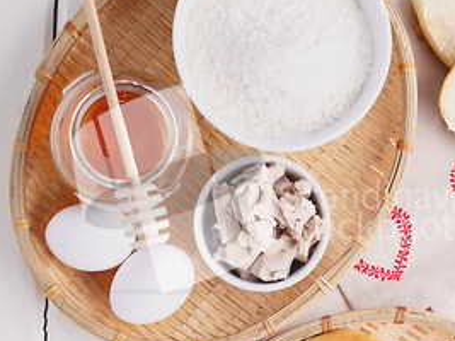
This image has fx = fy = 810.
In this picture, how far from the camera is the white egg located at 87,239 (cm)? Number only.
50.8
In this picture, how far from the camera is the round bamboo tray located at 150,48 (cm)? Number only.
56.8
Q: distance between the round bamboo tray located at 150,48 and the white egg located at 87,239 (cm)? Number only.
14.6
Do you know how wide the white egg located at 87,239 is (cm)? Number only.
3.7
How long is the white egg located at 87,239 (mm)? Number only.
55
